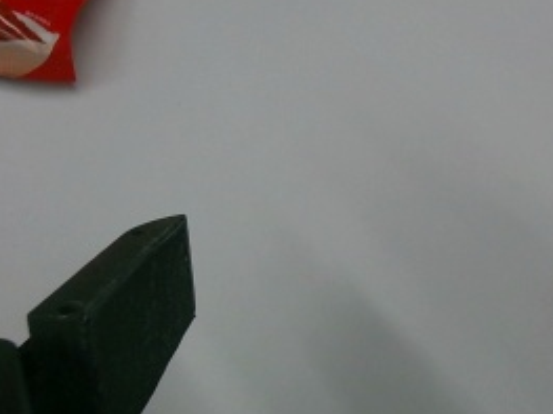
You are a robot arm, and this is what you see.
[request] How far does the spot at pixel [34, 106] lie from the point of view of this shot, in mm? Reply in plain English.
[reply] The camera sees the spot at pixel [34, 106] at a depth of 204 mm.
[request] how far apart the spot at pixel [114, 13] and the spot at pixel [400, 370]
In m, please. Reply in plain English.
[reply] The 3D distance between the spot at pixel [114, 13] and the spot at pixel [400, 370] comes to 0.215 m.
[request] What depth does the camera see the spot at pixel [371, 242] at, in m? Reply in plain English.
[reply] The spot at pixel [371, 242] lies at roughly 0.166 m from the camera.
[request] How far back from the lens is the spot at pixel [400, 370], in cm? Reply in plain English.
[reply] Looking through the camera, the spot at pixel [400, 370] is about 14.1 cm away.
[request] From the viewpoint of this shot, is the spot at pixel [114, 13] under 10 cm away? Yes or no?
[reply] no
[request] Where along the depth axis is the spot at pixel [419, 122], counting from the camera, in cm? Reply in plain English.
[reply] Along the camera's viewing axis, the spot at pixel [419, 122] is 20.0 cm out.
